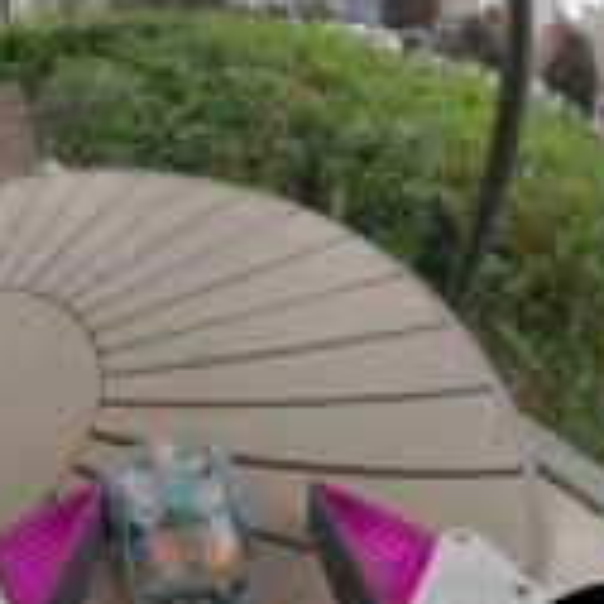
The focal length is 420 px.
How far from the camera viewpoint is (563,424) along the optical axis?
1314 mm

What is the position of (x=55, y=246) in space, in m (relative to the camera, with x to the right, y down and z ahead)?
(-0.234, -0.057, 0.353)

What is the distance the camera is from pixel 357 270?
388 millimetres

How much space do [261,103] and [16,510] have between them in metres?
1.957

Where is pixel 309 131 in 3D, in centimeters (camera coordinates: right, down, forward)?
(5.8, -73.9, 173.3)

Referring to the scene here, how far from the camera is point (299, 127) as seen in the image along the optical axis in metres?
1.749

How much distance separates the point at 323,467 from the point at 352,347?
0.338 feet

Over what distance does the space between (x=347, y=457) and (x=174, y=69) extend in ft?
8.642

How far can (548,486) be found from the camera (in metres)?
1.174

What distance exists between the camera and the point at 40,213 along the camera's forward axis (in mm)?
403

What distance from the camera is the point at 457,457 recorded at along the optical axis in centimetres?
23.9

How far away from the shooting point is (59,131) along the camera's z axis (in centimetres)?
227.7

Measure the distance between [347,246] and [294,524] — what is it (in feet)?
0.947

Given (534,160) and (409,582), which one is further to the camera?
(534,160)

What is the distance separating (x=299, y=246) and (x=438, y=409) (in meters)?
0.209

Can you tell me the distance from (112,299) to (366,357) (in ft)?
0.648

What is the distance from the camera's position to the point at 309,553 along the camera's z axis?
0.591ft

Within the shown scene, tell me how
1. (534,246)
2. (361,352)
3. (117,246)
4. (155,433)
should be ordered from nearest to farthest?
(155,433)
(361,352)
(117,246)
(534,246)

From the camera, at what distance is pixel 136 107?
6.812 ft

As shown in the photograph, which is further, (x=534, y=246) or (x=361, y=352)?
(x=534, y=246)

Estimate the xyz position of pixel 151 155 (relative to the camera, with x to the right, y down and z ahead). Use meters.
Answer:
(-0.818, -0.846, 2.171)

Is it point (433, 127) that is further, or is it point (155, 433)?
point (433, 127)

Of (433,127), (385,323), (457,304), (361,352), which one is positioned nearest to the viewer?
(361,352)
